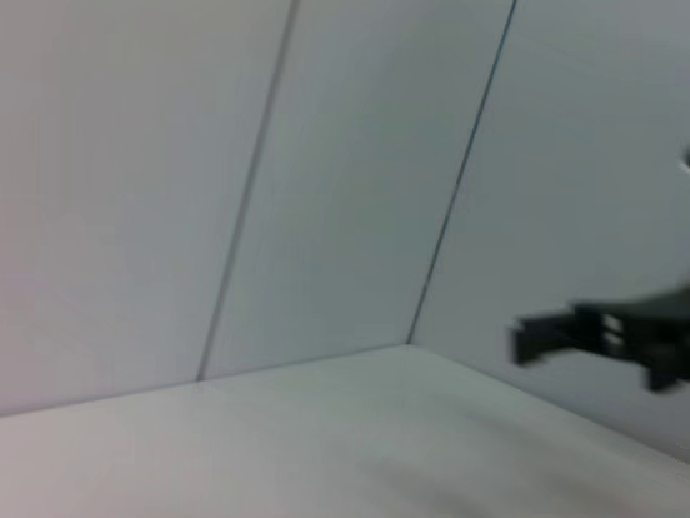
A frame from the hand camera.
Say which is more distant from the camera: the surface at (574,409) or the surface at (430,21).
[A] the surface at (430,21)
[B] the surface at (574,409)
B

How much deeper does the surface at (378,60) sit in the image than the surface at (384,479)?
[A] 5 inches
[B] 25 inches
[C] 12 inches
A

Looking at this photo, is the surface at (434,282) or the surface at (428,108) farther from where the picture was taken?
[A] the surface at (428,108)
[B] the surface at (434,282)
B

